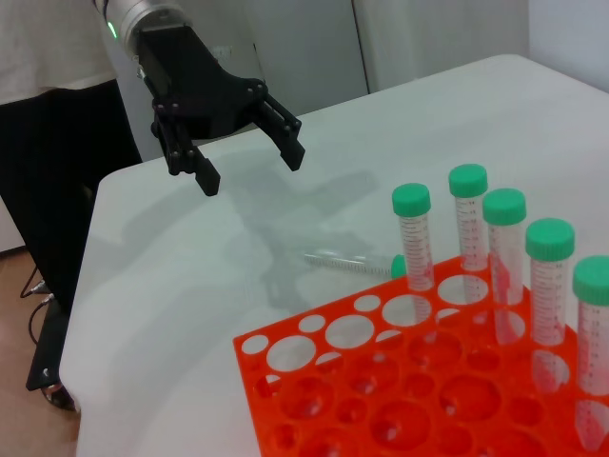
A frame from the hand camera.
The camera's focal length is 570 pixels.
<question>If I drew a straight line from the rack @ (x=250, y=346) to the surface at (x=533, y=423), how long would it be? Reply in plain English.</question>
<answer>17 centimetres</answer>
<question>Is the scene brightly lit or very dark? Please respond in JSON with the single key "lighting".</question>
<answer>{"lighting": "brightly lit"}</answer>
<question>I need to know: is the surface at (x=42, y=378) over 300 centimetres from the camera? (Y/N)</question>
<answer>N</answer>
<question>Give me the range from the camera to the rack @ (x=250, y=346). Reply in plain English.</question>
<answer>Its depth is about 36 centimetres.</answer>
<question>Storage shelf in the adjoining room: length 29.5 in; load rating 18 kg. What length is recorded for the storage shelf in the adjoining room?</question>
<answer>The recorded length of the storage shelf is 29.5 in.</answer>
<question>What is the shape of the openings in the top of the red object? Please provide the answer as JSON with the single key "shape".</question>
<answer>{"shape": "circular"}</answer>
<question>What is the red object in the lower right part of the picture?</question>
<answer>A test tube rack</answer>
